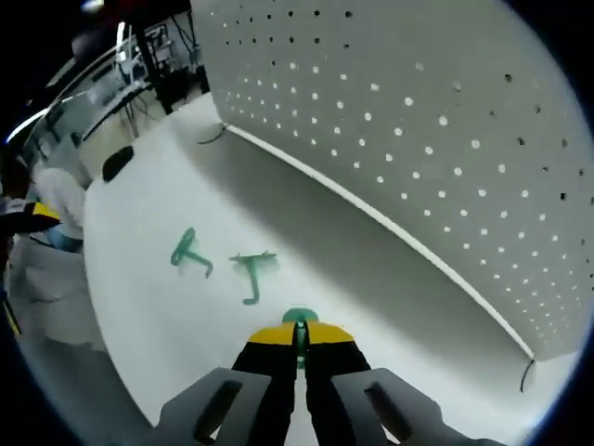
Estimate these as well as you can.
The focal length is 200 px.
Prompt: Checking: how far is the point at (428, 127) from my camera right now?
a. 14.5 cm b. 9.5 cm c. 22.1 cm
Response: b

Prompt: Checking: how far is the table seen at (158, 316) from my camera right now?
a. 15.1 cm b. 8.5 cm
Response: a

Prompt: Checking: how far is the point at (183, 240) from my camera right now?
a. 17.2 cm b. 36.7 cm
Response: a

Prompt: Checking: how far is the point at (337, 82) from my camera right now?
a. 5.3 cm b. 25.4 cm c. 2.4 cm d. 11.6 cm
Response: d

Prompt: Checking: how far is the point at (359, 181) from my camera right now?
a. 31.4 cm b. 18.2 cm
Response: b

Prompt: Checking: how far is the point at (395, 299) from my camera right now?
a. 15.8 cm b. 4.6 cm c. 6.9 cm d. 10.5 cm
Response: a

